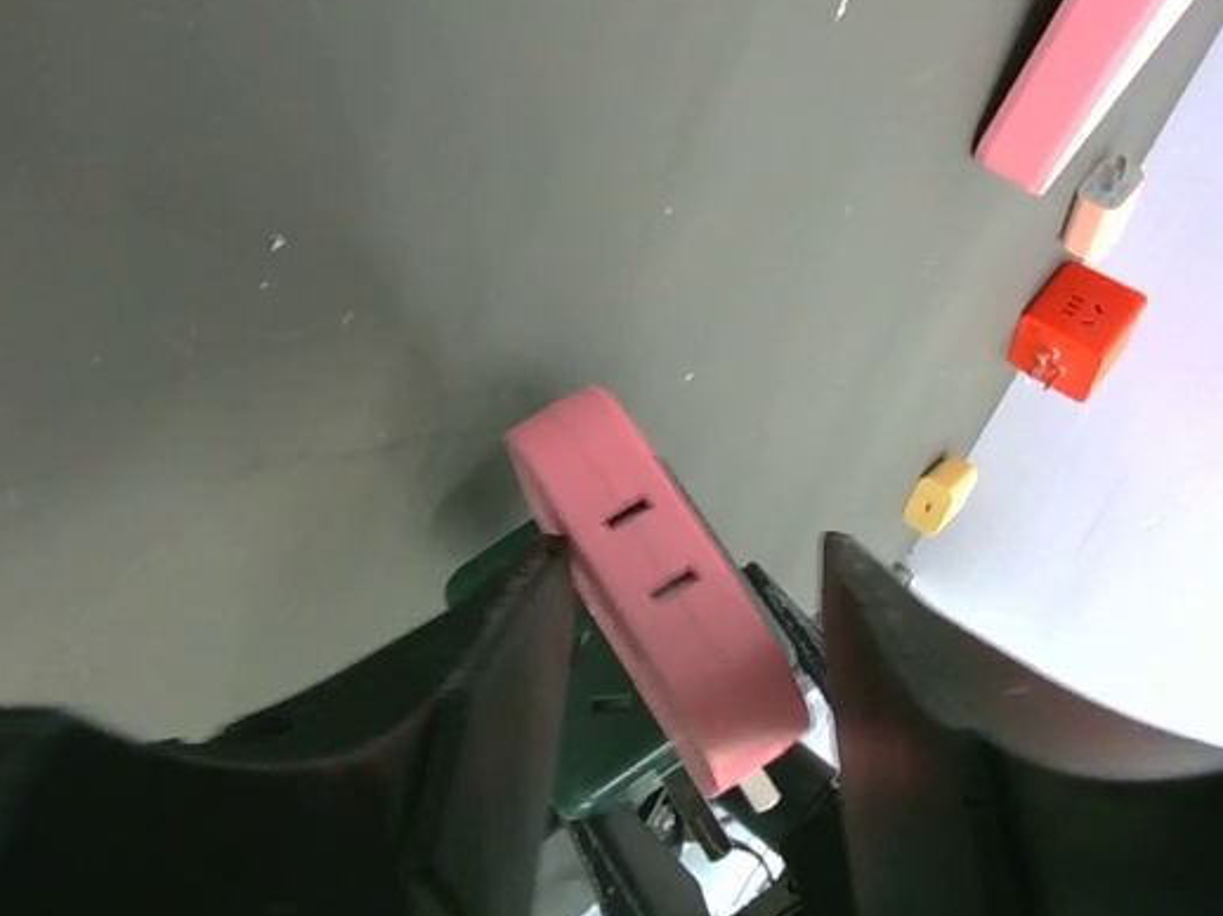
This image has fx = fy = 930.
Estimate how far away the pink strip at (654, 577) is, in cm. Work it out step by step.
Real size ≈ 6.1 cm
Endpoints: (549, 406), (766, 761)
Size in pixels = sqrt((766 - 549)^2 + (761 - 406)^2) = 416 px
Depth = focal length * real size / size in pixels = 930 * 6.1 / 416 = 13.6 cm
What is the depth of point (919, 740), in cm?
7.8
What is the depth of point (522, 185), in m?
0.175
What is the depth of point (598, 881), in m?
0.208
